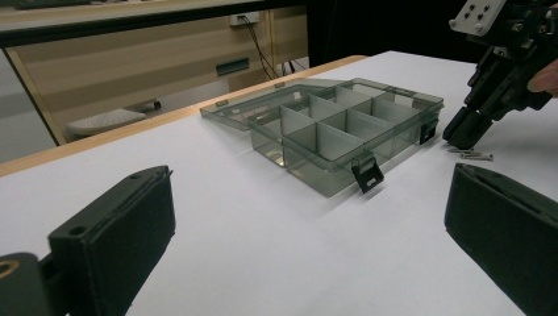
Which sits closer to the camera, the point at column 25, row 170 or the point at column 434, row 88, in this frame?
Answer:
the point at column 25, row 170
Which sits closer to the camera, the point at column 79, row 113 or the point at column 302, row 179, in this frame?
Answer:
the point at column 302, row 179
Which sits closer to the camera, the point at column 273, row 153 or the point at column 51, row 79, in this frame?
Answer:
the point at column 273, row 153
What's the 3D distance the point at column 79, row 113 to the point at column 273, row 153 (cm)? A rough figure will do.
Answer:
125 centimeters
